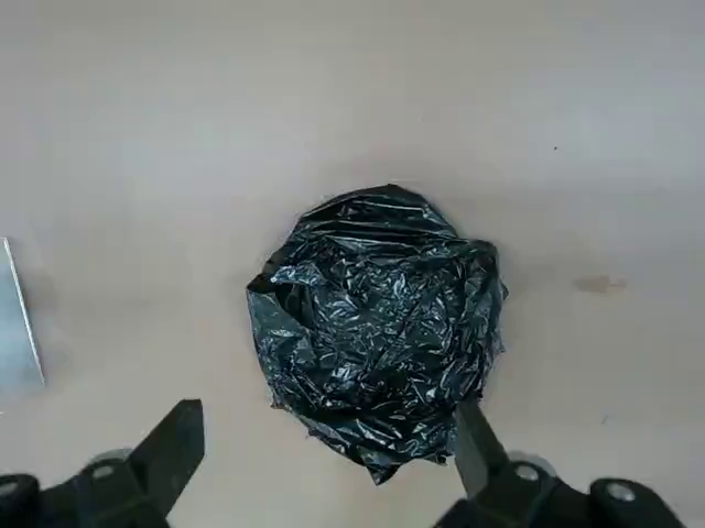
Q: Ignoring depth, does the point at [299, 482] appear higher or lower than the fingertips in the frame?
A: lower
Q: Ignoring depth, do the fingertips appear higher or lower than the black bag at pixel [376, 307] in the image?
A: lower
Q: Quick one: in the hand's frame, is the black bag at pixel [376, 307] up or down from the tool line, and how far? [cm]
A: 5 cm down
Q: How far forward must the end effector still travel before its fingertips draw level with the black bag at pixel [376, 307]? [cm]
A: 41 cm
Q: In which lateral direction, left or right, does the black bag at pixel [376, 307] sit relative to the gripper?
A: right
